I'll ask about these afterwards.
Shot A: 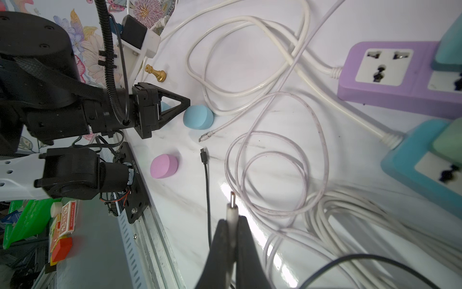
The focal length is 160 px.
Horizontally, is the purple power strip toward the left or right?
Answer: Right.
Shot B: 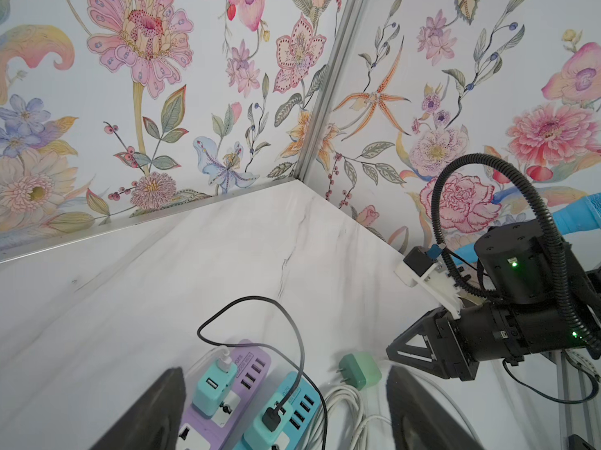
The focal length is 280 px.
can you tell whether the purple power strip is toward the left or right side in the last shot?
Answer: Left.
